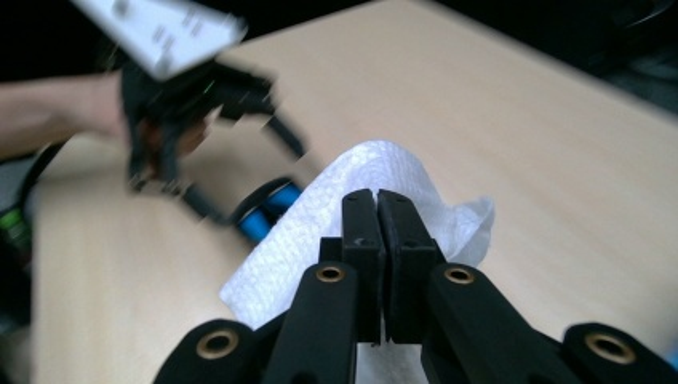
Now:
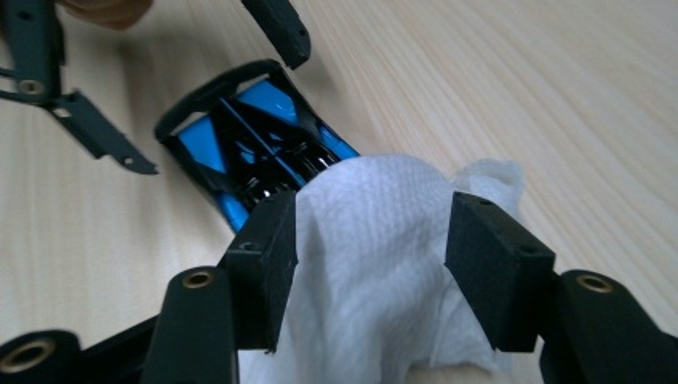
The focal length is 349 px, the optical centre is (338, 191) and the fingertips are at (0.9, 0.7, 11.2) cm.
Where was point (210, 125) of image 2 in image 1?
[261, 214]
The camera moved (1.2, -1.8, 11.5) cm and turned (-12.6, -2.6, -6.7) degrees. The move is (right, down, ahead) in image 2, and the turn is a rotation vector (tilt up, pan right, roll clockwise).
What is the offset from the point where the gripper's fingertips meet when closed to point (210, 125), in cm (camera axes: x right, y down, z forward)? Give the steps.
In image 1: (261, 214)
Lens distortion: small
Without the rotation = (261, 214) rotated by (12.6, 2.6, 6.7) degrees = (279, 129)
Shift in x = 279 - 210 = 69 px
Pixels from centre = 279 - 338 = -59 px
Depth = (focal length · move right - pixels from centre · move ahead) / shift = (349 · 1.2 - (-59) · 11.5) / 69 = (418.8 - (-678.5)) / 69 = 1097.3 / 69 = 15.9 cm
Right of the camera = (x - centre x) · depth / focal length = (210 - 338) · 15.9 / 349 = -5.8 cm
Down from the camera = (y - centre y) · depth / focal length = (125 - 191) · 15.9 / 349 = -3.0 cm
Offset = (right, down, depth) - fingertips = (-5.8, -3.0, 15.9) - (0.9, 0.7, 11.2) = (-6.7, -3.7, 4.7) cm
Between the fingers? no
